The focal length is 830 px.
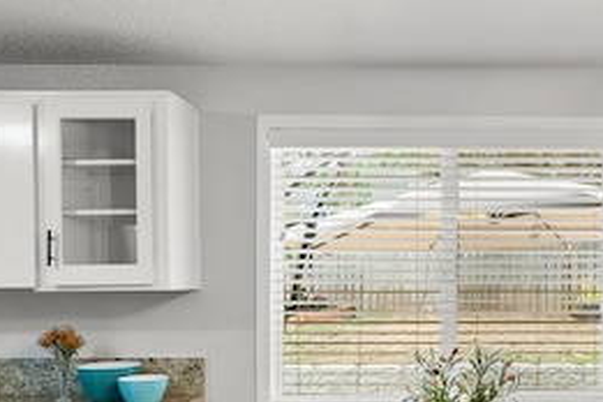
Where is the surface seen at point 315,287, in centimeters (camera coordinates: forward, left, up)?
(377, -7, -39)

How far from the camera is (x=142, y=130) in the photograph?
358 centimetres

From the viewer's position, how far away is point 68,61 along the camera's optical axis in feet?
13.1

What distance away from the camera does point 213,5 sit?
10.2 feet

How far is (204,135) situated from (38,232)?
0.82 m

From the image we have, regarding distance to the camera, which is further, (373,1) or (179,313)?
(179,313)

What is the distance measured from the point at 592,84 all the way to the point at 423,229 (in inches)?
39.9

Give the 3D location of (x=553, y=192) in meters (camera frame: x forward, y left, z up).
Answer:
(3.61, -1.13, 0.04)

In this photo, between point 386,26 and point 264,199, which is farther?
point 264,199

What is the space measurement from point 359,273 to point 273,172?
1.95 ft

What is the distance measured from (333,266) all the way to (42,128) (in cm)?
129

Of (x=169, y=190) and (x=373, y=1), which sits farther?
(x=169, y=190)

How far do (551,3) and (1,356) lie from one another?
2.83 metres

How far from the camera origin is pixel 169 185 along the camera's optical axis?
11.7ft

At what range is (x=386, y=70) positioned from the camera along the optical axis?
12.5 ft

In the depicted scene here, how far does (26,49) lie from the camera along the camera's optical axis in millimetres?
3830

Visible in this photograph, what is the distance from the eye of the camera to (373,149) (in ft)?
12.4

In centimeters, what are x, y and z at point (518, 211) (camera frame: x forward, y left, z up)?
(363, -98, -4)

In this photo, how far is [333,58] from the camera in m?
3.70

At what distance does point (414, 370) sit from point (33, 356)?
170 centimetres

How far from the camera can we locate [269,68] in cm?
390
